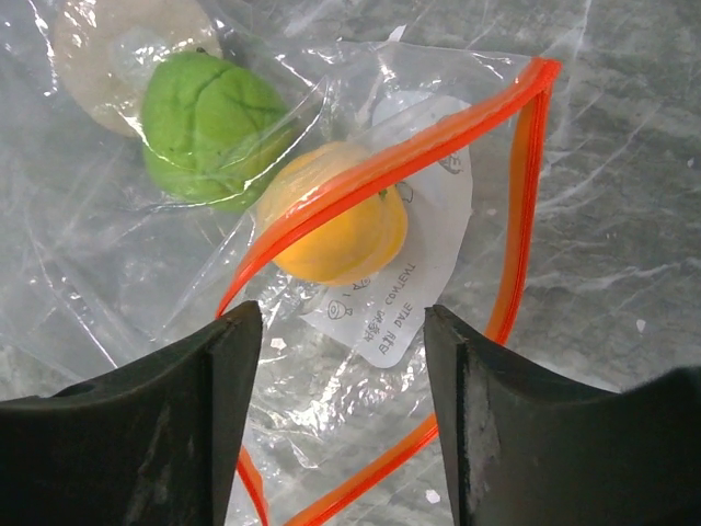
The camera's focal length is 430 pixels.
If the image's left-right axis were reversed, which side of the green fruit @ (210, 115) would the round orange-yellow fruit @ (354, 246) be on: right or left? -> Left.
Which edge should a side-to-side scan start from, left or right, if the round orange-yellow fruit @ (354, 246) is meant to come after the green fruit @ (210, 115)? -> Left.
